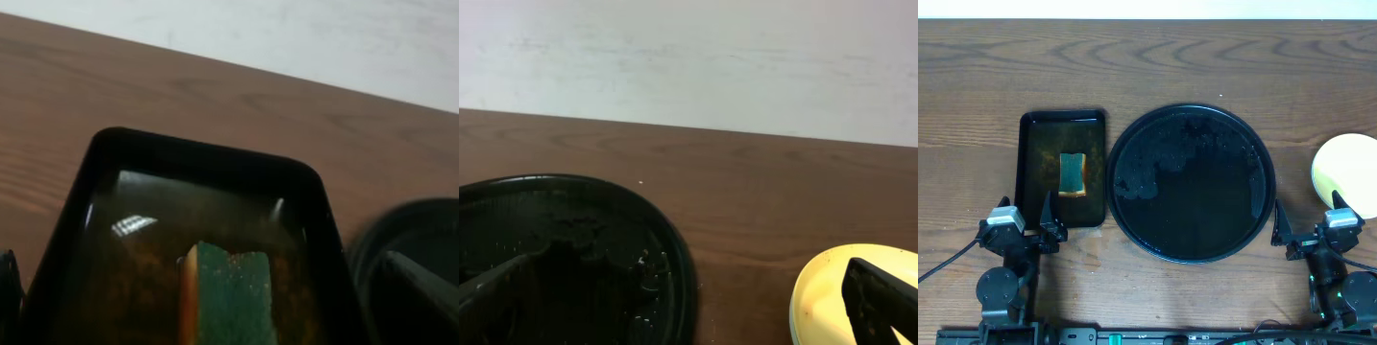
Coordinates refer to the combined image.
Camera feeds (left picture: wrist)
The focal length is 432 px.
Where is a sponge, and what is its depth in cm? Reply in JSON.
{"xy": [226, 300], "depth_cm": 24.7}
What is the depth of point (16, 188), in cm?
33.0
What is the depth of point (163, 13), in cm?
57.6
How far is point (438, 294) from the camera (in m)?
0.071
